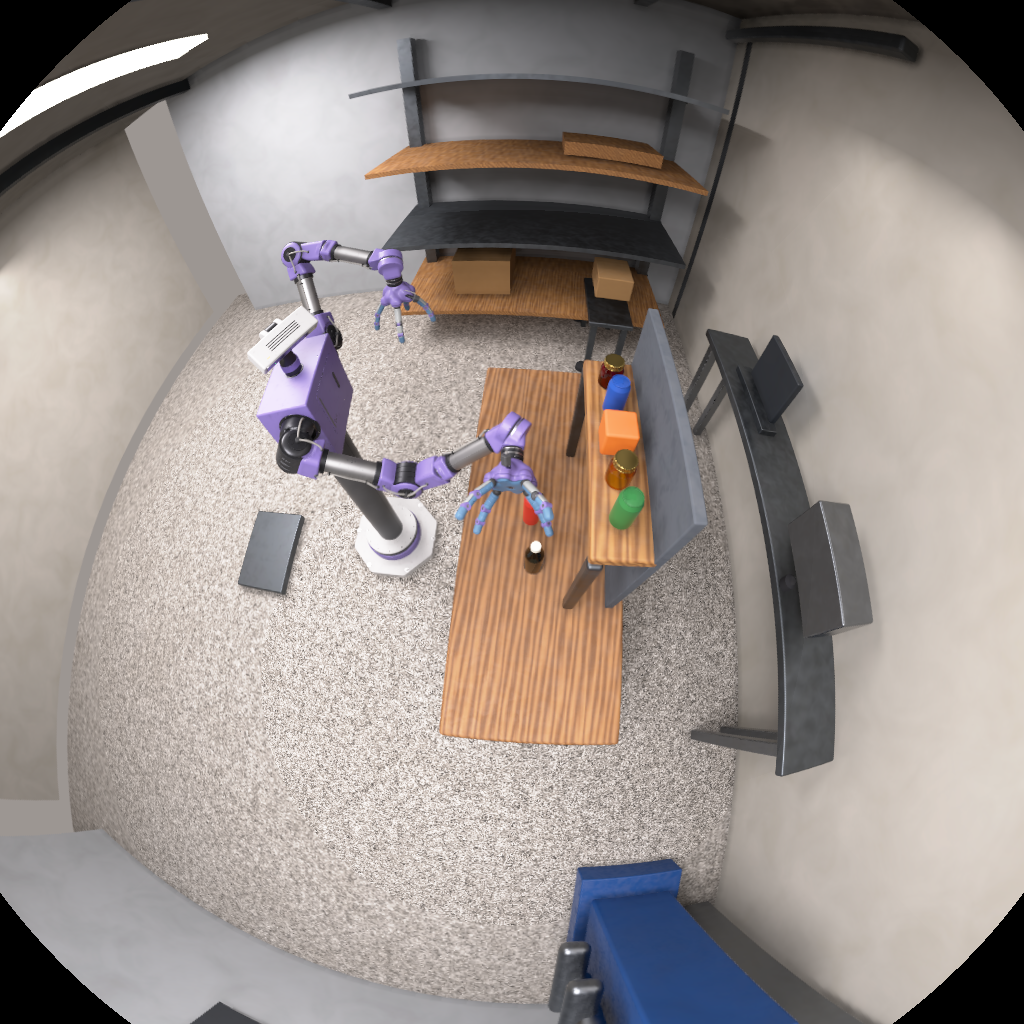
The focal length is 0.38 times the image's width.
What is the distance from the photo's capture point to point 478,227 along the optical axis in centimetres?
228.8

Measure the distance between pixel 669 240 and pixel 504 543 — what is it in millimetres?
2703

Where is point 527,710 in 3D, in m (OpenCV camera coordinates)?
(0.050, 0.645, 1.137)

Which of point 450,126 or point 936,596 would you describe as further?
point 450,126

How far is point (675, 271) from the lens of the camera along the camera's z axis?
303.6 cm

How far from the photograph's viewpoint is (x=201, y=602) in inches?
81.87

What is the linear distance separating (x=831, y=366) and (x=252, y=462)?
378.9 centimetres

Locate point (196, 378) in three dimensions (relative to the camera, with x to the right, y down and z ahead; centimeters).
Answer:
(-352.7, -149.2, 309.9)

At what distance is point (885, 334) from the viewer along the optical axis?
0.869m

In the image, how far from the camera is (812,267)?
122.2cm

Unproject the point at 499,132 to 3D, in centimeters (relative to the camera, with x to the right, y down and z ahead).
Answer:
(-9.9, -300.9, 198.9)

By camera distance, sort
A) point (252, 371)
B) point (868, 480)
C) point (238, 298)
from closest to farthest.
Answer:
point (868, 480), point (252, 371), point (238, 298)

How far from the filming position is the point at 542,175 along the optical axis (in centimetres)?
234.2

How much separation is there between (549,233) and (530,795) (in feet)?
11.638

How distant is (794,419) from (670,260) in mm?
1430

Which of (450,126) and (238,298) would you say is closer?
(450,126)

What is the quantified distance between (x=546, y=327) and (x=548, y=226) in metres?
0.987

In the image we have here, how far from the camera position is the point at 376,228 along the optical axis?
282.4 centimetres

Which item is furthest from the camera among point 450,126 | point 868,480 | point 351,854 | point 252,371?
point 252,371

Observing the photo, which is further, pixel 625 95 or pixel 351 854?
pixel 625 95

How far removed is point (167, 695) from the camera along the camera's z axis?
175.8 cm

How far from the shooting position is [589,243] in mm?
2173

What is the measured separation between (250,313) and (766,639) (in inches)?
232.80
